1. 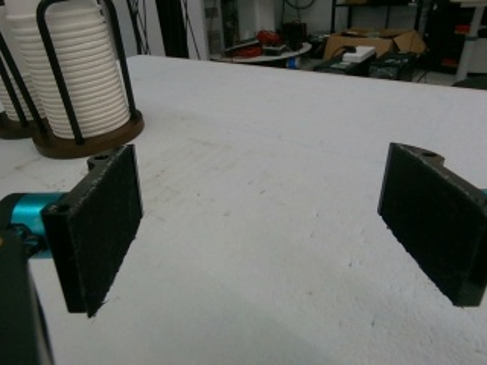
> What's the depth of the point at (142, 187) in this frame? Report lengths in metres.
0.246 meters
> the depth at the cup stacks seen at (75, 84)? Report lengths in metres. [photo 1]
0.278 meters
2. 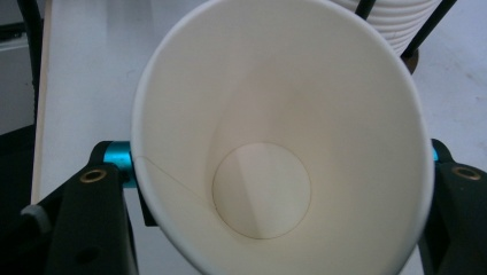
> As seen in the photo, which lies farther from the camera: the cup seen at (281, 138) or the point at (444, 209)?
The cup seen at (281, 138)
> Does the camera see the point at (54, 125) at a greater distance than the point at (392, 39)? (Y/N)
Y
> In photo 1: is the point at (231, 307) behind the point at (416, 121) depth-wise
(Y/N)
N
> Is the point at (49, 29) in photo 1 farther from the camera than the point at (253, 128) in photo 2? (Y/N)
Y
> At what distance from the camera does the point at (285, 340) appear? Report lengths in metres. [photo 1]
0.138 meters
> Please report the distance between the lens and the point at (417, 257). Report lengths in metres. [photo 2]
0.120 meters
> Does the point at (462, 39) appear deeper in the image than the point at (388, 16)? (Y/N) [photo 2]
Y
